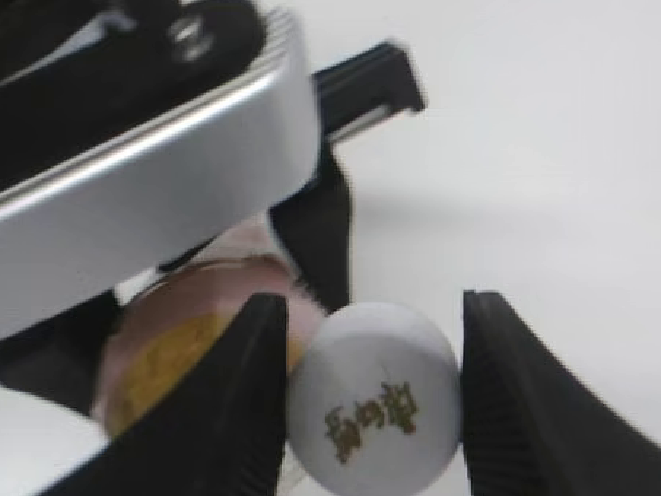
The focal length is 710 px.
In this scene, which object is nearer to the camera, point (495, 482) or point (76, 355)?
point (495, 482)

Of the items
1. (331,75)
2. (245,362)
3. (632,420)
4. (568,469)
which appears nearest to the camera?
(568,469)

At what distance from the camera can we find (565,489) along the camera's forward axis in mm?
67

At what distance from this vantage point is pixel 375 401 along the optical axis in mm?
105

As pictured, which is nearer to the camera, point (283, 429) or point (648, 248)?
point (283, 429)

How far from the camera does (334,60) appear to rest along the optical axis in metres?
0.388

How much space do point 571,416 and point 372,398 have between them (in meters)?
0.032

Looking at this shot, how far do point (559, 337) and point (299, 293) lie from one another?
22.2 centimetres

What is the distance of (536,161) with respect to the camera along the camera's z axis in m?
0.391

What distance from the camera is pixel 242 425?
3.42 inches

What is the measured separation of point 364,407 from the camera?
105 mm

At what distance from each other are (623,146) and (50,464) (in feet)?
1.093

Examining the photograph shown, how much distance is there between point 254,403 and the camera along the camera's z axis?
0.306ft

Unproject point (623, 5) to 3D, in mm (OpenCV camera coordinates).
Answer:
(180, -149, 421)

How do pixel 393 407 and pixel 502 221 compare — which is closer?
pixel 393 407

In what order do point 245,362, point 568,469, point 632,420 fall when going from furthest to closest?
point 632,420 > point 245,362 > point 568,469

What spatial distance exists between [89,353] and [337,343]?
0.110 m

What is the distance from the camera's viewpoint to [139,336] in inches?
7.43

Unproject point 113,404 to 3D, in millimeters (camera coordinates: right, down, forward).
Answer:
(-53, 38, 185)

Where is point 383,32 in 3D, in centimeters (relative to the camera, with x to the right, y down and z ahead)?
(2.9, -12.1, 39.6)

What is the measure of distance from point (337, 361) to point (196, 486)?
38mm

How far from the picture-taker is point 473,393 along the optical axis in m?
0.107

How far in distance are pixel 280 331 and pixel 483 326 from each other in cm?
3.0
